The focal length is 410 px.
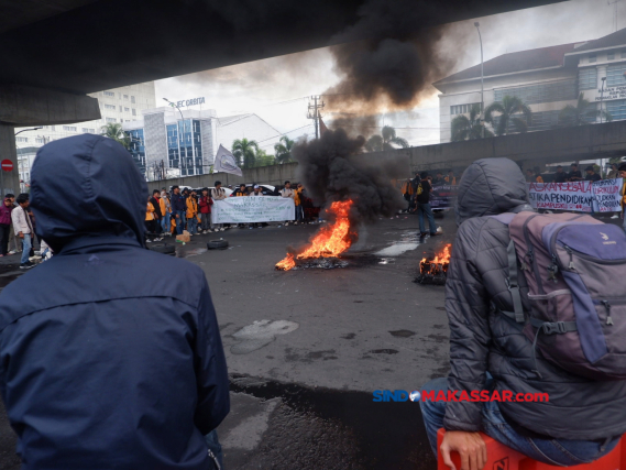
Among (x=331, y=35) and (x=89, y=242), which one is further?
(x=331, y=35)

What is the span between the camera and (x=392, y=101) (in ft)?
35.9

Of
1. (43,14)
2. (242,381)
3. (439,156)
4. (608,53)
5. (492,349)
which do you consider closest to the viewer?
(492,349)

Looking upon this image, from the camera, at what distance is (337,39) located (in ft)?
36.2

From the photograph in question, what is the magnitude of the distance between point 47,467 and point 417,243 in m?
10.8

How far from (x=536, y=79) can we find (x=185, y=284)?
5710 millimetres

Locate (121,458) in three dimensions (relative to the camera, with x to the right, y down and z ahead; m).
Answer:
(-0.52, 0.61, 1.10)

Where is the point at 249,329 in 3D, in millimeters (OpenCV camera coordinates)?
(-800, 1181, 5097)

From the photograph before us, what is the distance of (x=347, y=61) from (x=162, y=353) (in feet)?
36.6

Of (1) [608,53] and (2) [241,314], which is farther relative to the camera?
(2) [241,314]

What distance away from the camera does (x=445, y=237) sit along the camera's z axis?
12.0m

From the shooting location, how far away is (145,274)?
1212mm

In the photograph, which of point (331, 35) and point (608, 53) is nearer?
point (608, 53)

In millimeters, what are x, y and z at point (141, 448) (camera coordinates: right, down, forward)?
(-472, 587, 1112)

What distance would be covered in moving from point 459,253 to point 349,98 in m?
10.2

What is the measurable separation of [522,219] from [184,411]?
131cm

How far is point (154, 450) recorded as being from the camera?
1.13m

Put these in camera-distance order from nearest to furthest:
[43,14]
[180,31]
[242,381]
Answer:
[242,381] < [43,14] < [180,31]

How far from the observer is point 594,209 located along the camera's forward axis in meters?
12.2

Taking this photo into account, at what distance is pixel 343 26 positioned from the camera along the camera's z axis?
10345mm

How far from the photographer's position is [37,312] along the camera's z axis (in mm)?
1128

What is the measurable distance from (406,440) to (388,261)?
6422mm

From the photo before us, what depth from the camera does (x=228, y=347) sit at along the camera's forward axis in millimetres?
4537
